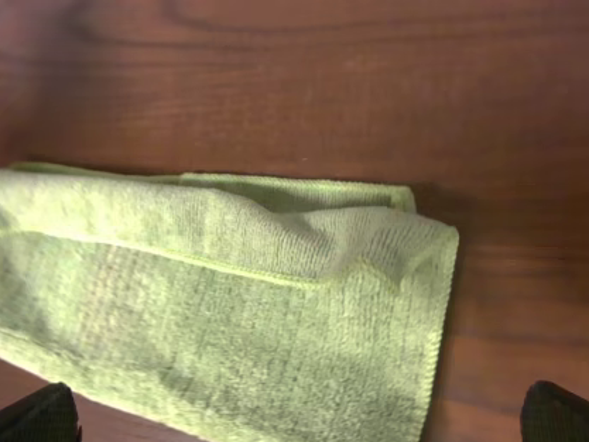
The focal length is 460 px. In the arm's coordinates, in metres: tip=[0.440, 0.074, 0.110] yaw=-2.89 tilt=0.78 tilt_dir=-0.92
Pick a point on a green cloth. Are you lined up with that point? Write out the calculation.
Green cloth: at (226, 298)
Spot straight below the gripper: (387, 400)
Offset right in the image ≈ -0.080 m
Offset up in the image ≈ 0.049 m
Image right, in the arm's axes = (cos(yaw), sin(yaw)) = (cos(-2.89), sin(-2.89)) = (-0.969, -0.249)
Image up, in the arm's axes = (-sin(yaw), cos(yaw)) = (0.249, -0.969)
Move = offset right · image right + offset up · image up = -0.080 · (-0.969, -0.249) + 0.049 · (0.249, -0.969) = (0.090, -0.028) m
Goal = tip + move = (0.440, 0.074) + (0.090, -0.028) = (0.530, 0.046) m
Distance to move = √(0.090² + (-0.028)²) = 0.094 m
Lined up (within 0.02 m)? 0.094 ≥ 0.02, so no
